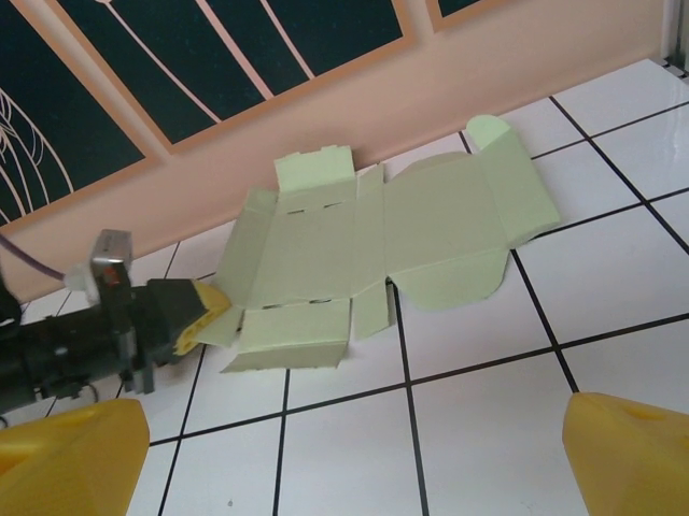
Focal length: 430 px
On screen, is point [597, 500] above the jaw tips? No
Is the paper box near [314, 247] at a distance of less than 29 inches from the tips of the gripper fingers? Yes
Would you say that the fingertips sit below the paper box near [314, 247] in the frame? Yes
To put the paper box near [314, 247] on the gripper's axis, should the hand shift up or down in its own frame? Down
